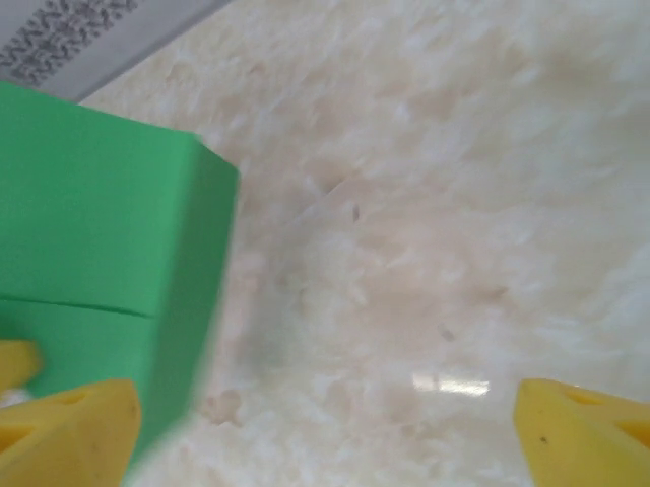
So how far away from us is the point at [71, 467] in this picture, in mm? 71 mm
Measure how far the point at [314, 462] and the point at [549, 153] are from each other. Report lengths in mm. 230 mm
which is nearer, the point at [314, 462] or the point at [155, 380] The point at [155, 380]
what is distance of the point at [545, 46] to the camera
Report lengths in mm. 232 mm
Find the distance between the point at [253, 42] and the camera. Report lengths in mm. 401 mm
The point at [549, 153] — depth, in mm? 216 mm
